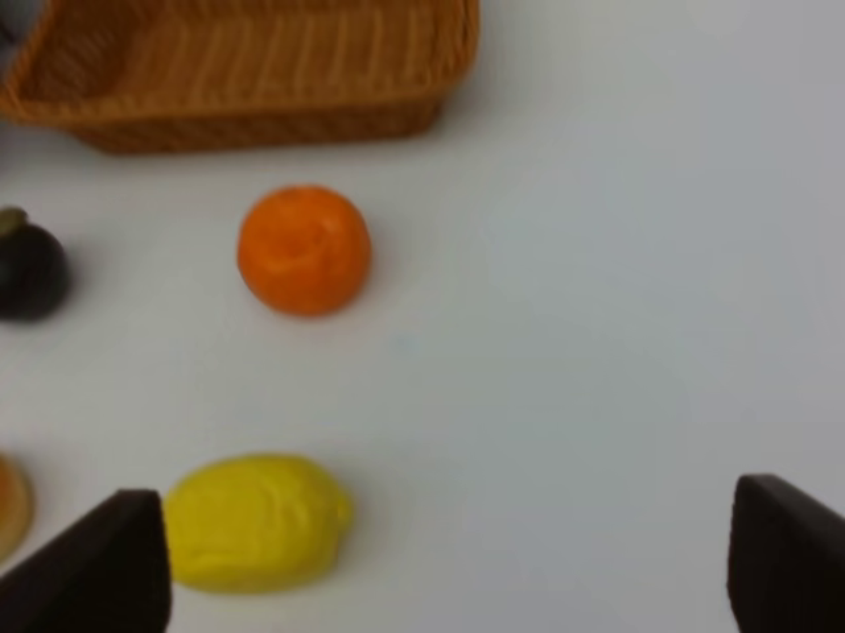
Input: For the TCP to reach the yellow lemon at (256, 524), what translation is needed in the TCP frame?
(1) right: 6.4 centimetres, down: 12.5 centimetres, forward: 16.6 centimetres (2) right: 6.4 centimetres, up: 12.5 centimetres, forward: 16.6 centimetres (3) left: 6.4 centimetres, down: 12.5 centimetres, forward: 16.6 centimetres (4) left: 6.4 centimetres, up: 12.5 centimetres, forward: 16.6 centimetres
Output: 3
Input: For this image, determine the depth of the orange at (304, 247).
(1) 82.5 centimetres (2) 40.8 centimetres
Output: 2
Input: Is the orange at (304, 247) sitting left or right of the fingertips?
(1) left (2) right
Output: 1
